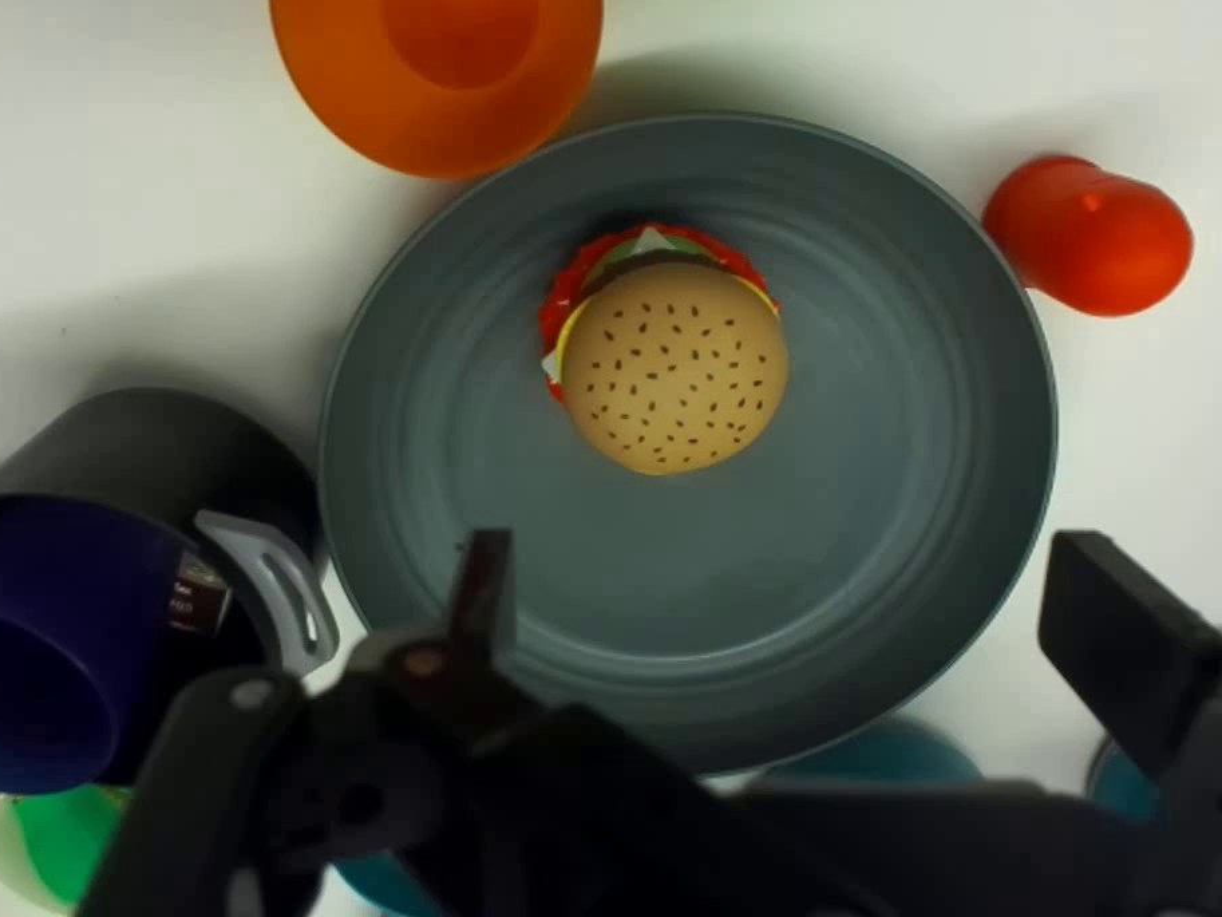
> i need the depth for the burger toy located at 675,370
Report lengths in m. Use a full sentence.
The distance from the camera to the burger toy located at 675,370 is 0.280 meters.
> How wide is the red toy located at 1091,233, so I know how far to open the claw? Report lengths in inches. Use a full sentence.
The width of the red toy located at 1091,233 is 1.6 inches.
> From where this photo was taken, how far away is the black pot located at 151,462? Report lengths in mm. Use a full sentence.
The black pot located at 151,462 is at a depth of 291 millimeters.
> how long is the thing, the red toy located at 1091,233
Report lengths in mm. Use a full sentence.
Tip to tip, the red toy located at 1091,233 measures about 67 millimeters.
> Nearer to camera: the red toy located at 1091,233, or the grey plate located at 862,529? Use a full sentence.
Between the red toy located at 1091,233 and the grey plate located at 862,529, the lens is nearest to the red toy.
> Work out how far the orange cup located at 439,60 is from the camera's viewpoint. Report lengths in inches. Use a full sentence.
From the lens, the orange cup located at 439,60 is about 12.1 inches away.
